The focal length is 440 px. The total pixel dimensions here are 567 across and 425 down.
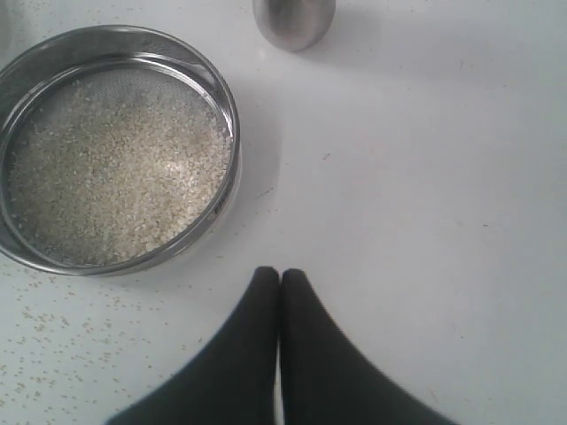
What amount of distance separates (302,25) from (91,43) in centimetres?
18.6

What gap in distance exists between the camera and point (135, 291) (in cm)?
34.0

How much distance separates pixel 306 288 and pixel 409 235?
269mm

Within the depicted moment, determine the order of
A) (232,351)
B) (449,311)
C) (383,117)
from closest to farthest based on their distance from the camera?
(232,351) → (449,311) → (383,117)

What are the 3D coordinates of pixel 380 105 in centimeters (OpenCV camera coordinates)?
(8.9, -8.1, 39.8)

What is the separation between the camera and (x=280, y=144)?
1.260ft

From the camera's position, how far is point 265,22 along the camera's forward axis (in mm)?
388

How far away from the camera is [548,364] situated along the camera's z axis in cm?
32.2

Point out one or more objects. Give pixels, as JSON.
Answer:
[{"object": "sieve", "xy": [227, 115]}]

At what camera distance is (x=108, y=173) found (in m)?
0.37

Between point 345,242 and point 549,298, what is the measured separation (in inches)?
6.29

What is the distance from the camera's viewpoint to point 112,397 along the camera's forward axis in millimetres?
315

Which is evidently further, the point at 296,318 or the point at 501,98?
the point at 501,98

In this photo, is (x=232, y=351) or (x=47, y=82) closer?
(x=232, y=351)

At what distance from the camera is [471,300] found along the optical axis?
338mm

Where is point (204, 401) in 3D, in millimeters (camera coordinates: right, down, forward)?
(-11, 29, 61)

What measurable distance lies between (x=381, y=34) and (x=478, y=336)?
28.2 centimetres

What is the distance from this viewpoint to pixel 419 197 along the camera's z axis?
1.205 feet
